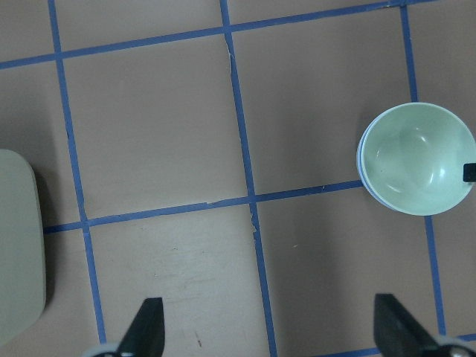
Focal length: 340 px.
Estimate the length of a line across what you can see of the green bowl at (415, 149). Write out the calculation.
Physical size ~ 13.4 cm
Opposite edges: (416, 103), (416, 214)
Apparent size = 214 - 103 = 111 px
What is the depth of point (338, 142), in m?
0.477
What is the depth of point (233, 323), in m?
0.487
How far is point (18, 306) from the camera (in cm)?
43.5
